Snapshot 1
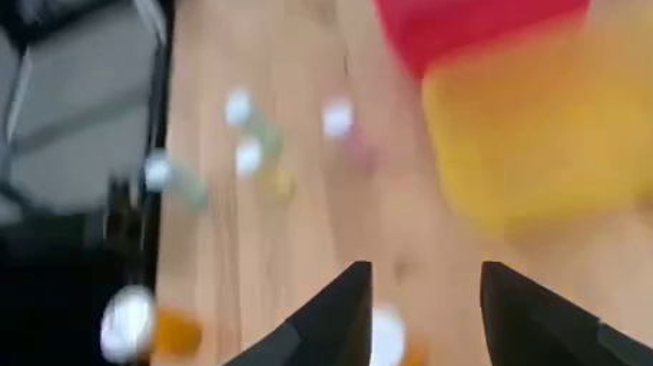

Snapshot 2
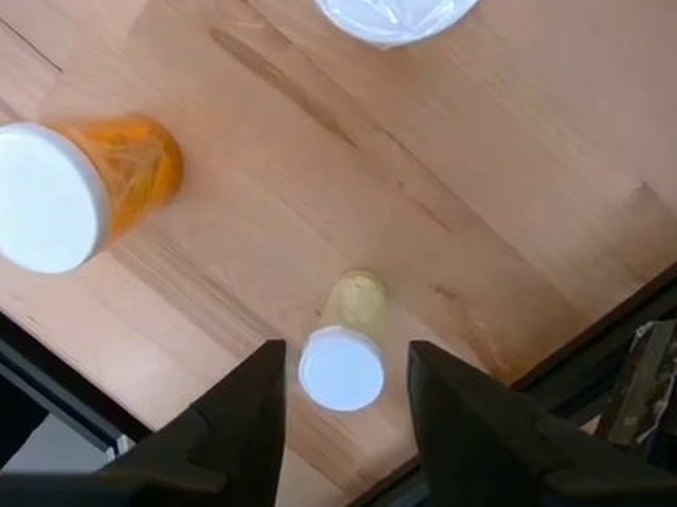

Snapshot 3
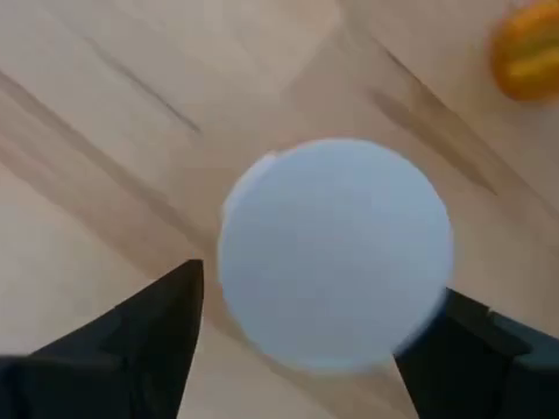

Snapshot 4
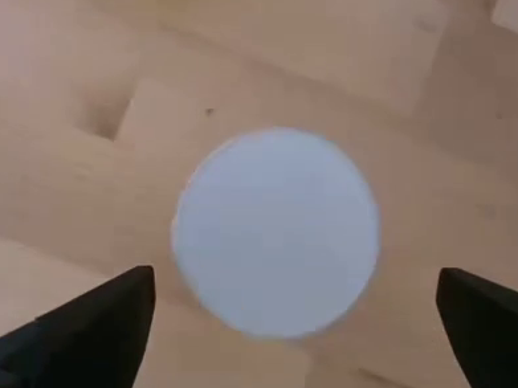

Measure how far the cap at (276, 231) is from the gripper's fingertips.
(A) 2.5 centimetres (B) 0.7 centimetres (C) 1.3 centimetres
(A)
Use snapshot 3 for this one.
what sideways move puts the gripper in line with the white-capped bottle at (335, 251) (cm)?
0.4 centimetres to the right
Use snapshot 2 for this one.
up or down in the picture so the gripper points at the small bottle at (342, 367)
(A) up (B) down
(B)
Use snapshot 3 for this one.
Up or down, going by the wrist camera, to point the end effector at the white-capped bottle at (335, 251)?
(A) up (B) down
(A)
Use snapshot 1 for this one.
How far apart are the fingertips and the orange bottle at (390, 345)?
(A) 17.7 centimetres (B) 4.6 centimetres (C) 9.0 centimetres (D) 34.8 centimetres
(A)
